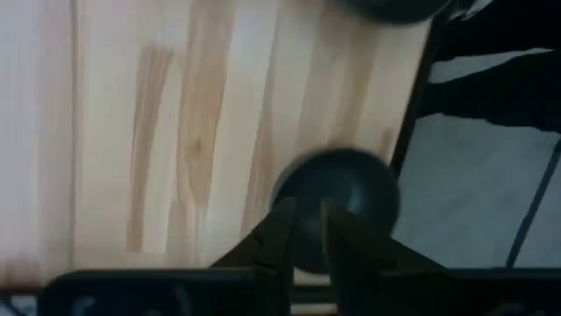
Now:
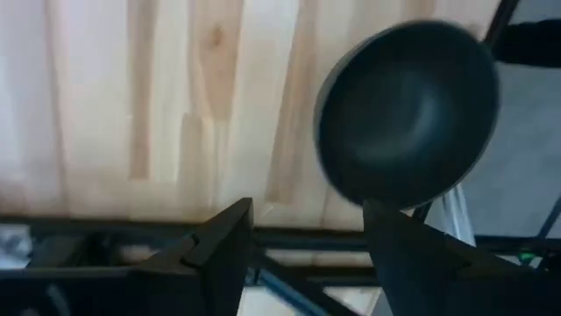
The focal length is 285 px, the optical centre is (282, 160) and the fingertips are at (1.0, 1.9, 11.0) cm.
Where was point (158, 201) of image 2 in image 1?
[148, 266]
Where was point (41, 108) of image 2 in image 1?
[61, 200]
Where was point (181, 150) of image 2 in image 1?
[168, 226]
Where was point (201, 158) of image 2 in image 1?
[184, 232]
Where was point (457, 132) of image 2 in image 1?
[377, 213]
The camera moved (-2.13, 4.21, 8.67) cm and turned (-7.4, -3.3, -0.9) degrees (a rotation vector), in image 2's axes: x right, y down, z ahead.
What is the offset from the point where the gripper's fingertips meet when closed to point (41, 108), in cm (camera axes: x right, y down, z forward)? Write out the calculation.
Same point in image 1: (61, 200)
Lens distortion: small
Without the rotation = (61, 200) rotated by (7.4, 3.3, 0.9) degrees = (88, 159)
Parallax in y = 159 - 108 = 51 px
Pixels from centre = 159 - 160 = -1 px
Depth = (focal length · move down - pixels from centre · move ahead) / parallax = (285 · 4.21 - (-1) · 8.67) / 51 = (1199.85 - (-8.67)) / 51 = 1208.52 / 51 = 23.7 cm
Right of the camera ≈ -20.4 cm
Down from the camera ≈ -4.4 cm
Offset = (right, down, depth) - fingertips = (-20.4, -4.4, 23.7) - (1.0, 1.9, 11.0) = (-21.4, -6.3, 12.7) cm
If I closed now, would that point be between the fingertips? no
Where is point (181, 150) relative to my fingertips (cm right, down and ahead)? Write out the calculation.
Same point in image 1: (168, 226)
Lens distortion: small
Without the rotation = (168, 226) rotated by (7.4, 3.3, 0.9) degrees = (188, 186)
Parallax in y = 186 - 150 = 36 px
Pixels from centre = 186 - 160 = 26 px
Depth = (focal length · move down - pixels from centre · move ahead) / parallax = (285 · 4.21 - 26 · 8.67) / 36 = (1199.85 - 225.42) / 36 = 974.43 / 36 = 27.1 cm
Right of the camera = (x - centre x) · depth / focal length = (181 - 282) · 27.1 / 285 = -9.6 cm
Down from the camera = (y - centre y) · depth / focal length = (150 - 160) · 27.1 / 285 = -1.0 cm
Offset = (right, down, depth) - fingertips = (-9.6, -1.0, 27.1) - (1.0, 1.9, 11.0) = (-10.6, -2.9, 16.1) cm
If I closed now, would that point be between the fingertips? no
